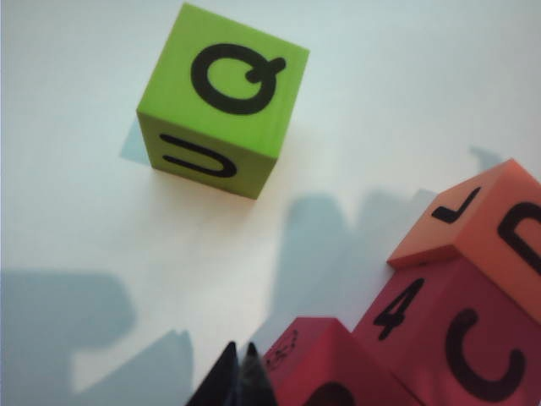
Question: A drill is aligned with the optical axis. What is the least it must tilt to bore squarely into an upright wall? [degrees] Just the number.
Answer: 70

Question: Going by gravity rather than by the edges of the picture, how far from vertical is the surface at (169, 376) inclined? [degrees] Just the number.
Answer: 90

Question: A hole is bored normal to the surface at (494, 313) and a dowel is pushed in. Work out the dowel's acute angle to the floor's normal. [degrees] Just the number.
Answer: 0

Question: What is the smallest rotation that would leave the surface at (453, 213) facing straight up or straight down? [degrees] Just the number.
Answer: 90

